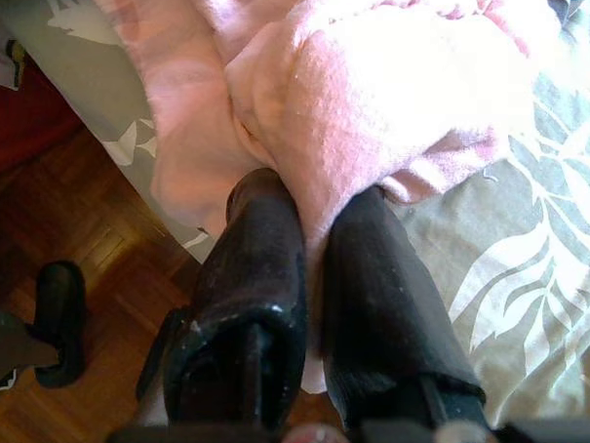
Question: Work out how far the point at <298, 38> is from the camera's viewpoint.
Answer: 68 millimetres

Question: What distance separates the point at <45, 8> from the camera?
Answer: 219 millimetres

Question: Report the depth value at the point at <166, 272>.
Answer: 675 millimetres

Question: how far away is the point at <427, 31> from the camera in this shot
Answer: 79 millimetres

